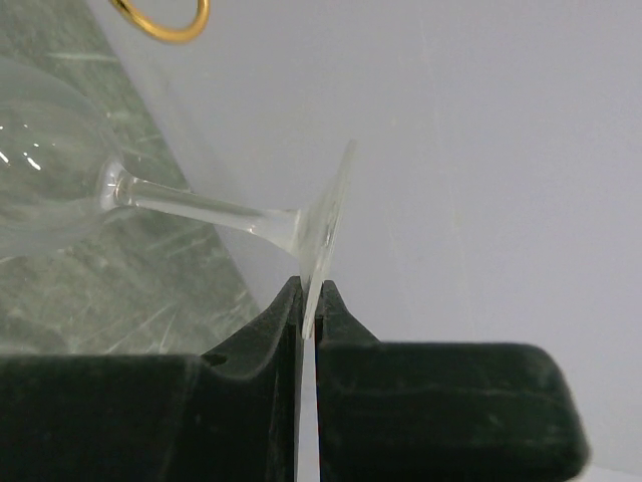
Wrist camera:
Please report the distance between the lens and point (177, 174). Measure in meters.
approx. 0.446 meters

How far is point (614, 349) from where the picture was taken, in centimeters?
approx. 34.9 centimeters

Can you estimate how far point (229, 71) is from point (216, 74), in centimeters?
approx. 1.5 centimeters

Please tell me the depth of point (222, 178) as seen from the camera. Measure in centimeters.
approx. 43.5 centimeters

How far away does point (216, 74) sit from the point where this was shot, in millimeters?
approx. 355 millimeters

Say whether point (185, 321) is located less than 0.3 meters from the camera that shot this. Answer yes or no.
no

